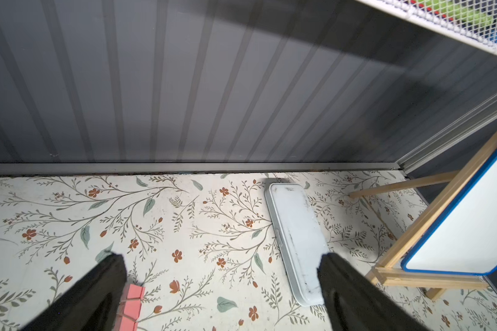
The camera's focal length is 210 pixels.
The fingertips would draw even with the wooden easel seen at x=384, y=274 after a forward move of 14 centimeters.
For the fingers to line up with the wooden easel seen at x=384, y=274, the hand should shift 26 centimeters right.
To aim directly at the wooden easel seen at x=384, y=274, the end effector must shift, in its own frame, down.
